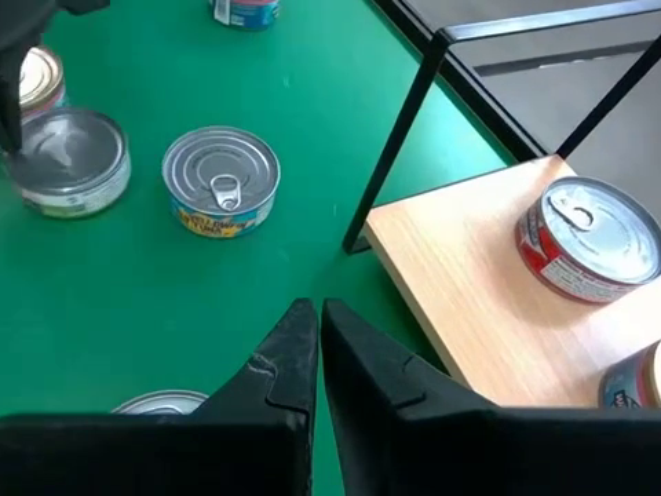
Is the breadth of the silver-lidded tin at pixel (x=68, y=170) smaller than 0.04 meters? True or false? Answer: false
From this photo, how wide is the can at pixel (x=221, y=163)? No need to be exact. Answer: The can at pixel (x=221, y=163) is approximately 0.08 meters in width.
